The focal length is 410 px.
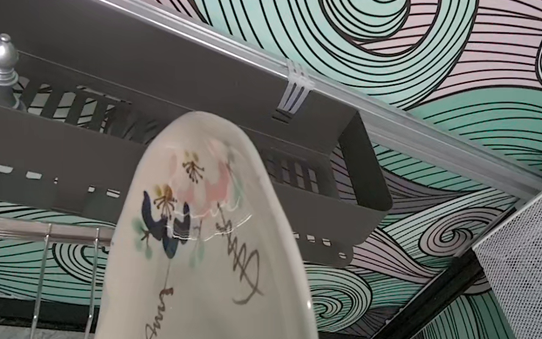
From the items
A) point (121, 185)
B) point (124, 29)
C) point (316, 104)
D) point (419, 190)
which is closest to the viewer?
point (121, 185)

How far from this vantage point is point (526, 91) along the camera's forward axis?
41.1cm

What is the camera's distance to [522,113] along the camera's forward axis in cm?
43.1

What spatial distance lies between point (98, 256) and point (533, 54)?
1.731ft

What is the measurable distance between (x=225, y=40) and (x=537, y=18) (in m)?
0.29

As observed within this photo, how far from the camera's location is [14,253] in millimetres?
504

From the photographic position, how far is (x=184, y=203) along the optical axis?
16.5 cm

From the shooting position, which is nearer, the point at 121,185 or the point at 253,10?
the point at 121,185

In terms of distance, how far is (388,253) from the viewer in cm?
59.0

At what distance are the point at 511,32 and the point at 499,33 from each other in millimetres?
12

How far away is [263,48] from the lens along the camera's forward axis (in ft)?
1.18

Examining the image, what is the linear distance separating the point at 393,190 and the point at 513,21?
223 millimetres

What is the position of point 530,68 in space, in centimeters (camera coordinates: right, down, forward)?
(26.7, -9.7, 39.3)

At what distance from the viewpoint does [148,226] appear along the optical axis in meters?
0.18

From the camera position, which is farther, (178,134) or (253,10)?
(253,10)

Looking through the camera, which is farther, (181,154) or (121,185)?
(121,185)

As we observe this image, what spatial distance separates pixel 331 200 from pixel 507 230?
31.1 centimetres

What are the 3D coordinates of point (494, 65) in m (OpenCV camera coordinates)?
(0.225, -0.098, 0.387)

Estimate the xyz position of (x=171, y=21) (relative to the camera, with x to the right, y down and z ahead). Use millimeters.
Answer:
(-73, -105, 315)

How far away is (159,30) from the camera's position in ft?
1.00

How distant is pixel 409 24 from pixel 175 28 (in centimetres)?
20.0

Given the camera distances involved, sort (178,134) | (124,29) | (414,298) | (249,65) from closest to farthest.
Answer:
(178,134), (124,29), (249,65), (414,298)

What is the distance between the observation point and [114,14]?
295 mm
